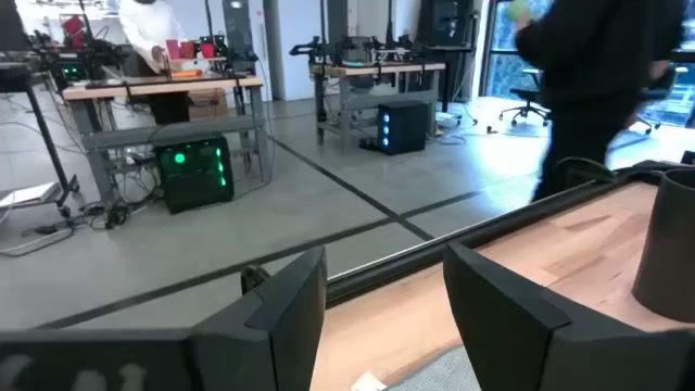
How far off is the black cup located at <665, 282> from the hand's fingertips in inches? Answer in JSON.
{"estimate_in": 14.8}
